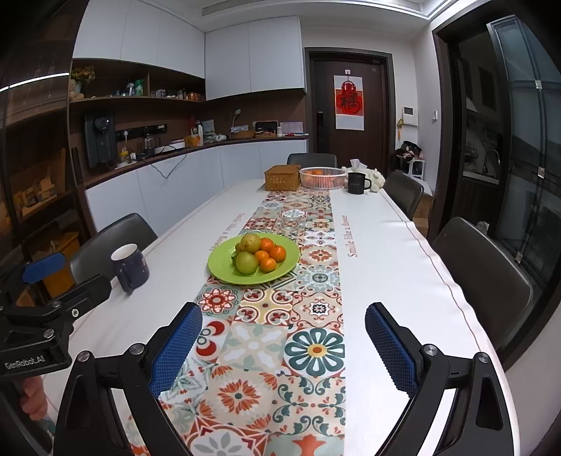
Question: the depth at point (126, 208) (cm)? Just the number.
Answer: 98.7

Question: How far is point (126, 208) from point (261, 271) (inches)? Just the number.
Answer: 40.1

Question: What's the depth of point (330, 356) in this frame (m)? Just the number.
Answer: 0.287

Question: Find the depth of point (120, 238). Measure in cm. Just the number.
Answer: 56.4

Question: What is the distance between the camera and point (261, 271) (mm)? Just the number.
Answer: 479

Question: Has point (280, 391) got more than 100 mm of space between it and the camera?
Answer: yes

